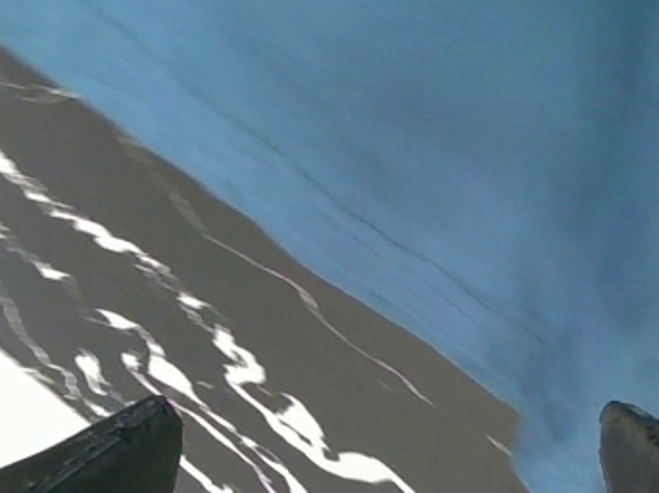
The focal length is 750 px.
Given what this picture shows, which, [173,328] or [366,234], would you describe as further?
[173,328]

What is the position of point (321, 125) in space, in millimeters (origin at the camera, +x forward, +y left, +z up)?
(207, 2, 32)

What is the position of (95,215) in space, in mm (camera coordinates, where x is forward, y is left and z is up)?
(277, 83, 10)

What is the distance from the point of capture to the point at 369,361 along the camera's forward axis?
0.241 meters

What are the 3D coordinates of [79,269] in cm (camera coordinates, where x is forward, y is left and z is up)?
(29.9, 9.6, -1.0)

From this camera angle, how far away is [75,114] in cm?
25.7

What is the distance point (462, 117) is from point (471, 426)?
10.1 centimetres

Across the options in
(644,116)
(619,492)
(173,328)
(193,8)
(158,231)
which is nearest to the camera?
(619,492)

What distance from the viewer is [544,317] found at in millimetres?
198

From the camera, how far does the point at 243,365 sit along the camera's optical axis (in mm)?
276

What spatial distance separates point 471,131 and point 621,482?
9.2cm

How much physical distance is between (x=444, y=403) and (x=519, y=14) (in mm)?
122

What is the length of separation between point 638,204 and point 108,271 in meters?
0.196

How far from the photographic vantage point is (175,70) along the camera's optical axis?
0.224 m

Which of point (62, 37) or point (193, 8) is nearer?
point (193, 8)

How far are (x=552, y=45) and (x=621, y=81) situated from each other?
0.056ft

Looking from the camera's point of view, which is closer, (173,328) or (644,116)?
(644,116)

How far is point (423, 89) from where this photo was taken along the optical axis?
0.186 meters

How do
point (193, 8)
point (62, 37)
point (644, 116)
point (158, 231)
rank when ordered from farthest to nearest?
1. point (158, 231)
2. point (62, 37)
3. point (193, 8)
4. point (644, 116)

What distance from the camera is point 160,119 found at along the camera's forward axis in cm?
23.7

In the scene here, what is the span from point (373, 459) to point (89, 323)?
5.19 inches

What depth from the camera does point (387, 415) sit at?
249 millimetres

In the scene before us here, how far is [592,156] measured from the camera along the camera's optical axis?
17.1cm
